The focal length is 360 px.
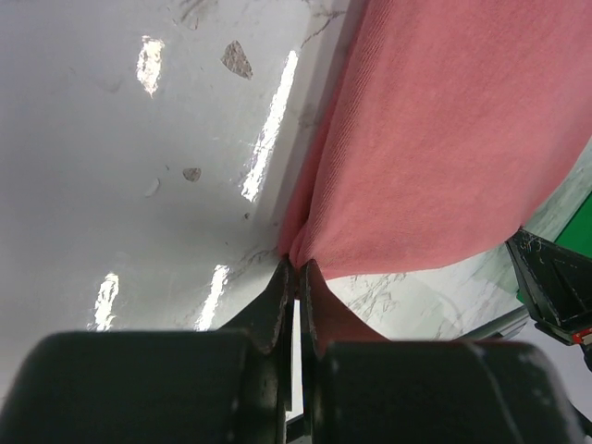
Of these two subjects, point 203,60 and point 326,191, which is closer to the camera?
point 203,60

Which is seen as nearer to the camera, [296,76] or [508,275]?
[296,76]

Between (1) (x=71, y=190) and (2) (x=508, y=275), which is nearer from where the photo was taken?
(1) (x=71, y=190)

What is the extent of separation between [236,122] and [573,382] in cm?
89.0

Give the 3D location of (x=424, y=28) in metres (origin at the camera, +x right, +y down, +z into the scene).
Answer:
(0.041, -0.065, 0.119)

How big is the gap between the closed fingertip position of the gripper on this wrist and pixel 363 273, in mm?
45

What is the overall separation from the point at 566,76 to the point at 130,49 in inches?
8.94

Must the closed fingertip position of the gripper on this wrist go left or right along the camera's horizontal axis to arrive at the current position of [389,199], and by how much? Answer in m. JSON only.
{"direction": "right", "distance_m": 0.041}

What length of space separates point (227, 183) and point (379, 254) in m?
0.093

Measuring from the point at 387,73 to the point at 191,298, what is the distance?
4.13 inches

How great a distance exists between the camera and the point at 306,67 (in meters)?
0.110

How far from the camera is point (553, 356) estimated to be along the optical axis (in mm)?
734

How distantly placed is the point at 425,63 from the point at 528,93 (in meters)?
0.092

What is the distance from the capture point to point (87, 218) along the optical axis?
9.5 centimetres

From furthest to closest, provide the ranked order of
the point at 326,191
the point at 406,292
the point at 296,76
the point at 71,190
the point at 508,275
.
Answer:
the point at 508,275 → the point at 406,292 → the point at 326,191 → the point at 296,76 → the point at 71,190

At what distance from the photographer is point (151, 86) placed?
8.7 cm

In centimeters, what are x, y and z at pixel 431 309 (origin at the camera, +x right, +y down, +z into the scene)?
(11.3, 7.5, 31.5)

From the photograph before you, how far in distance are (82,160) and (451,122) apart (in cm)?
14.1

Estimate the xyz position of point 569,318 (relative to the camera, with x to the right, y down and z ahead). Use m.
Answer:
(0.213, 0.076, 0.285)

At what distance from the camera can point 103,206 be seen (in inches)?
3.76

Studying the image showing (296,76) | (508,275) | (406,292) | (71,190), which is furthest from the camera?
(508,275)

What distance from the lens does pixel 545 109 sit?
205 mm

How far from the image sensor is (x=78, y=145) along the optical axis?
0.084 metres

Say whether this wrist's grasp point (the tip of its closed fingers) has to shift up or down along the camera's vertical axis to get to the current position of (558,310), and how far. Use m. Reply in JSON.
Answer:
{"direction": "down", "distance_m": 0.051}

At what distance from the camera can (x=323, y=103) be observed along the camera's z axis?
4.76 inches

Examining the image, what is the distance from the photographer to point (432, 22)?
0.120 m

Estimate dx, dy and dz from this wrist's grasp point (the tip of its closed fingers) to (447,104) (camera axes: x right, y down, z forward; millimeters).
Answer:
(62, -68, 0)
